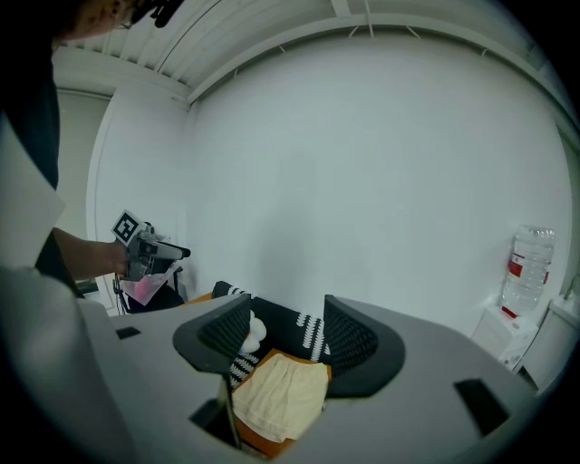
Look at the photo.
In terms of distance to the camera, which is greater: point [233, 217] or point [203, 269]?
Point [203, 269].
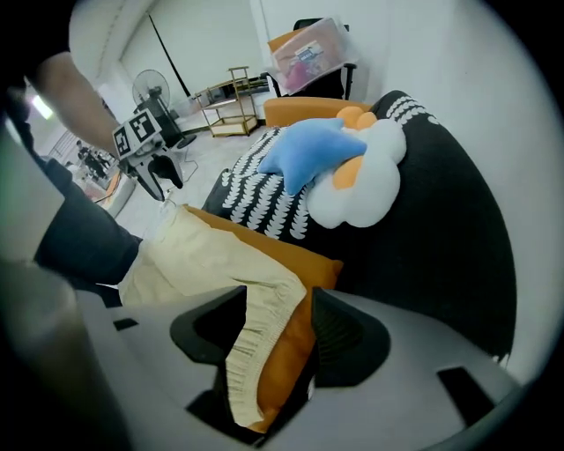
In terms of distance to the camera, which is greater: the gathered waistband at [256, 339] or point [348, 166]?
Point [348, 166].
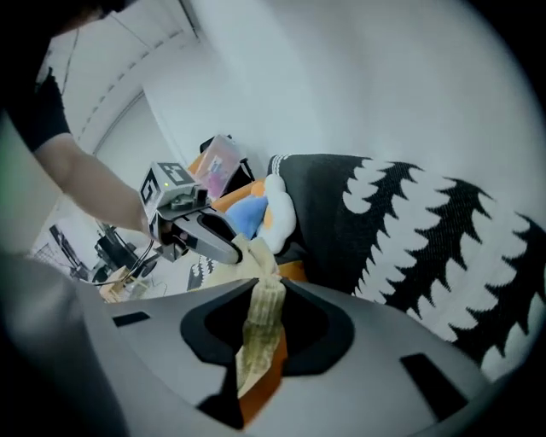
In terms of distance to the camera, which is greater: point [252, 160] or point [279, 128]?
Point [252, 160].
